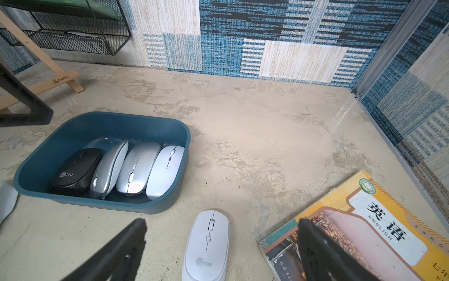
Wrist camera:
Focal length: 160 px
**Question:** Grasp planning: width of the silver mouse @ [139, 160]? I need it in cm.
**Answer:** about 5.4 cm

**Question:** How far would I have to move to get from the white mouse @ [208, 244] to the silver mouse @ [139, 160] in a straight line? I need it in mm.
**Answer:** about 185 mm

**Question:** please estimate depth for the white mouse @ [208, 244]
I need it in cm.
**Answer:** about 21.7 cm

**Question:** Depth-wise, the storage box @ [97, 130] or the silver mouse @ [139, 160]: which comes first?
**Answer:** the silver mouse

